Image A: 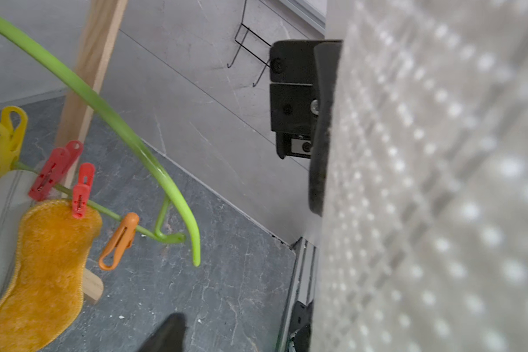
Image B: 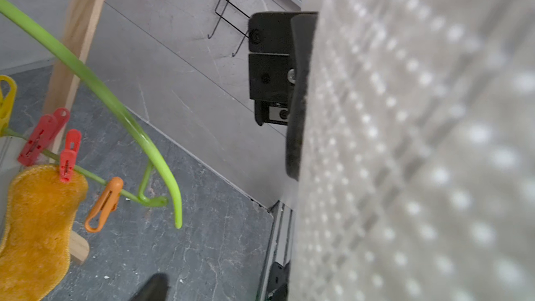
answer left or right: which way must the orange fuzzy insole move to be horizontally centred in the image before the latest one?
Right
